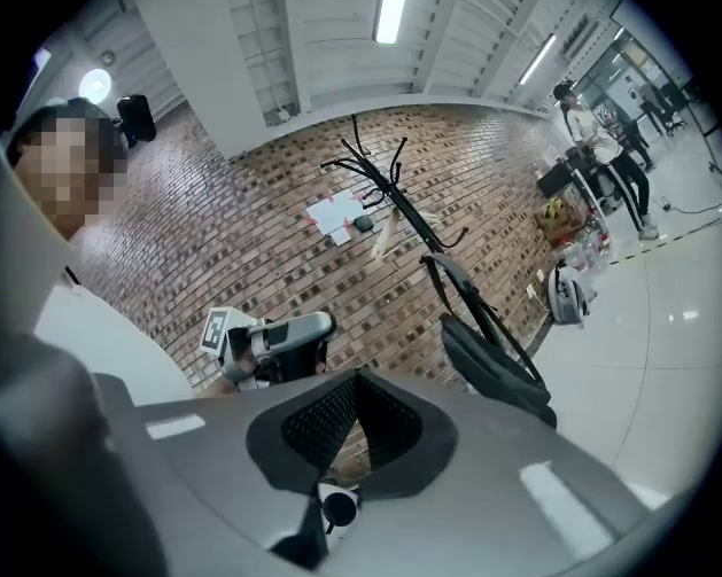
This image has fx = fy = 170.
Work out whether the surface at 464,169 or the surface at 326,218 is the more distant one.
the surface at 464,169
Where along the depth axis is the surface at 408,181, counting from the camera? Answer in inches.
40.9 inches
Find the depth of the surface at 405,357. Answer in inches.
33.9 inches
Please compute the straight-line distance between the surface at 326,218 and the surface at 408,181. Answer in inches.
24.3 inches
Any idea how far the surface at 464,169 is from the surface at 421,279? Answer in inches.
42.5 inches
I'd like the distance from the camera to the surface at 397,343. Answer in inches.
34.2 inches
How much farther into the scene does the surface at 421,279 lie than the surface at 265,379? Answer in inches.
29.7 inches
